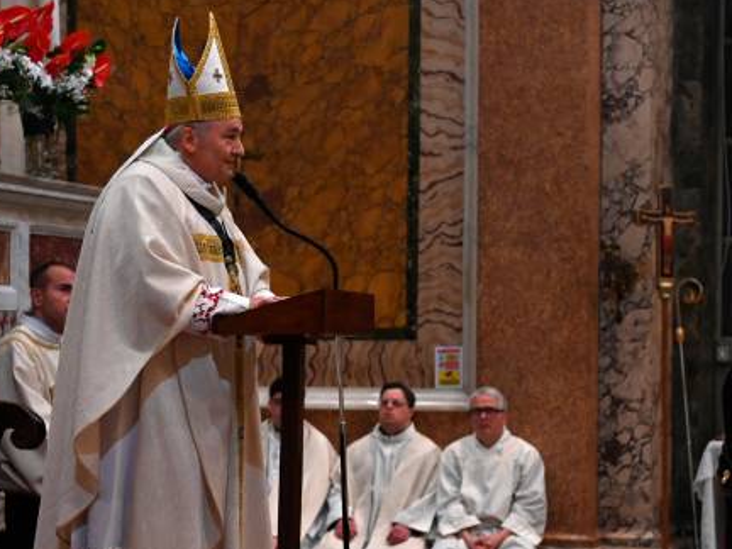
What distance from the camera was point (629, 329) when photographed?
17887mm

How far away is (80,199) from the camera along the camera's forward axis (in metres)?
13.7

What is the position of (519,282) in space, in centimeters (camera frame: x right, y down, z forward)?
(81, 4, 1818)

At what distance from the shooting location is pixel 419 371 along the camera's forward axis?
1871 centimetres

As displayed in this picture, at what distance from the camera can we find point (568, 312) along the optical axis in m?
18.0

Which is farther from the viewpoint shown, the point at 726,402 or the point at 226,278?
the point at 726,402

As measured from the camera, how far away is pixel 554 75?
18.0 metres

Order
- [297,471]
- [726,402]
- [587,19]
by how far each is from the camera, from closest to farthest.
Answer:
[297,471]
[726,402]
[587,19]

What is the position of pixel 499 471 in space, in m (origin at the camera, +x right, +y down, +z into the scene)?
(0.66, 0.99, 17.27)

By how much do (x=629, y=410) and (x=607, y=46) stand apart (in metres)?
1.89

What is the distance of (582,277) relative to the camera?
1793cm

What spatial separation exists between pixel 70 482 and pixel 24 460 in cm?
363

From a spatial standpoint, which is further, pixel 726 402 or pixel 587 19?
pixel 587 19

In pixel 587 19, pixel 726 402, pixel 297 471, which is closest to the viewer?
pixel 297 471

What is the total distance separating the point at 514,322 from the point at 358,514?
1.40 metres

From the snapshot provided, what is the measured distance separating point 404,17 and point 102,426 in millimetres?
9496

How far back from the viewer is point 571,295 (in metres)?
18.0

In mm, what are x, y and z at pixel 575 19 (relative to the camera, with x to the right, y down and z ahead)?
(1083, -1321, 17926)

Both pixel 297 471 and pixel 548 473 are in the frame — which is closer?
pixel 297 471

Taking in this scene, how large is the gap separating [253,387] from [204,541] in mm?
615

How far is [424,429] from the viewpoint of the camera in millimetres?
18503

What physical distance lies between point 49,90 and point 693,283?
636 cm

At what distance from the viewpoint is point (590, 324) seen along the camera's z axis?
17.9 meters
